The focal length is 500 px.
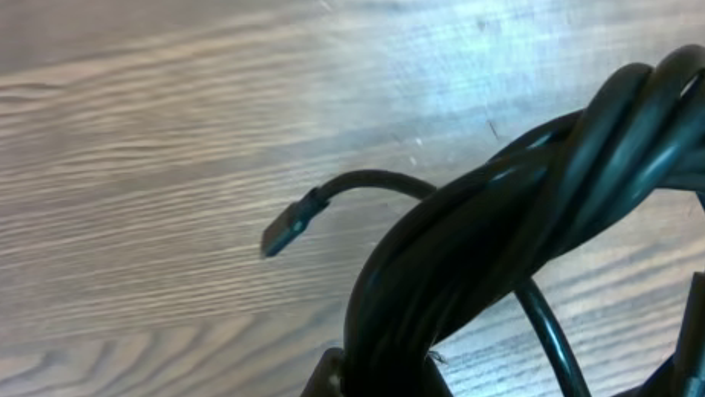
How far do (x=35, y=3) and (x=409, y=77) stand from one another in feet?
0.692

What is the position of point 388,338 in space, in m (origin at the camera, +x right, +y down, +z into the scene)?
(0.006, 0.023, 0.082)

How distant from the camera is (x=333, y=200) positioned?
0.278 meters

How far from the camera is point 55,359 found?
0.310 m

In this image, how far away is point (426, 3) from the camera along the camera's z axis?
0.260 meters

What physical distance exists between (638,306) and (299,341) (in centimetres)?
19.2

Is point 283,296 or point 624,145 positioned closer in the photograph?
point 624,145

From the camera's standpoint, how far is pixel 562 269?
26.6 cm

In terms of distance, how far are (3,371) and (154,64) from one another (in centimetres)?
21.0

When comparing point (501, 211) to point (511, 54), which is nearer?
point (501, 211)

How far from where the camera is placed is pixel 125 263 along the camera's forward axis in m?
0.297

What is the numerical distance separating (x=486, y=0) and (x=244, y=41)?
13.1 centimetres

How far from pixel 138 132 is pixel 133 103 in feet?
0.053

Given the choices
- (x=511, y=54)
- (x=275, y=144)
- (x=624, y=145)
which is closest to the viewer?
(x=624, y=145)

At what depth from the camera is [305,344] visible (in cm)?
28.9

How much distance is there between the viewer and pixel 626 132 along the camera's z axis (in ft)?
0.239

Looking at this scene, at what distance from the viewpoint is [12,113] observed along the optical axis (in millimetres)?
295

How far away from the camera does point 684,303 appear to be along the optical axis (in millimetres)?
259

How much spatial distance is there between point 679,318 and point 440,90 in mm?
183

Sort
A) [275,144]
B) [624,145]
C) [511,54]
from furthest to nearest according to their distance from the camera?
[275,144] → [511,54] → [624,145]

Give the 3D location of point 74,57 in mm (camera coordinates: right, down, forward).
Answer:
(-154, -79, 287)

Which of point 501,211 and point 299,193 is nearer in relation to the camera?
point 501,211

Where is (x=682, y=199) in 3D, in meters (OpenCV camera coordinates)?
(0.179, 0.000, 0.254)
